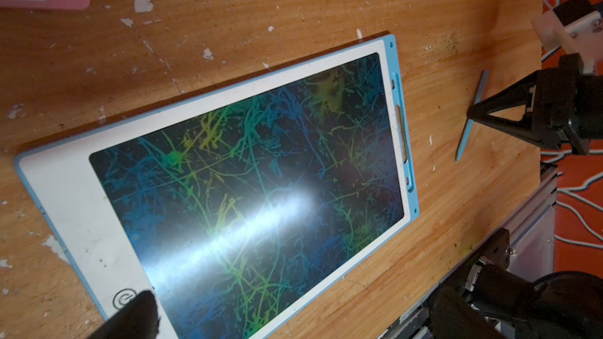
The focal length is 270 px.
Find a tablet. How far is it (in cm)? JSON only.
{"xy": [222, 202], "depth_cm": 19.6}
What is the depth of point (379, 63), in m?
0.254
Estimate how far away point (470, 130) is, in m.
0.353
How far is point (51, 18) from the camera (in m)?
0.140
